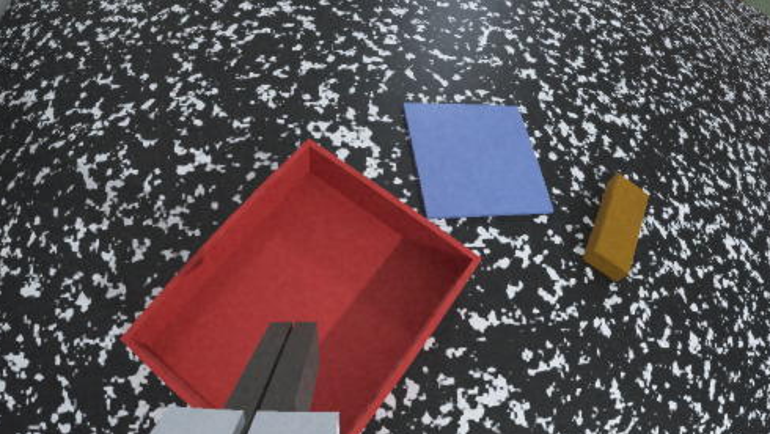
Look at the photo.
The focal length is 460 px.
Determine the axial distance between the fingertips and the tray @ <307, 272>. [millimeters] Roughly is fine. roughly 89 millimeters
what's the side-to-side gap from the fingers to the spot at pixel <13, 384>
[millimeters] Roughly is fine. left 177 millimeters
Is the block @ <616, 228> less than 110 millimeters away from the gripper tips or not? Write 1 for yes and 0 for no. 0
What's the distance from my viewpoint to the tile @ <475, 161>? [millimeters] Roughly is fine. roughly 289 millimeters
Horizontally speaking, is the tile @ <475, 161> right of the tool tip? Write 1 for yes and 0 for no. 1
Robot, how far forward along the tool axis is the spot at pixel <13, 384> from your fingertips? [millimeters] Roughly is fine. roughly 32 millimeters
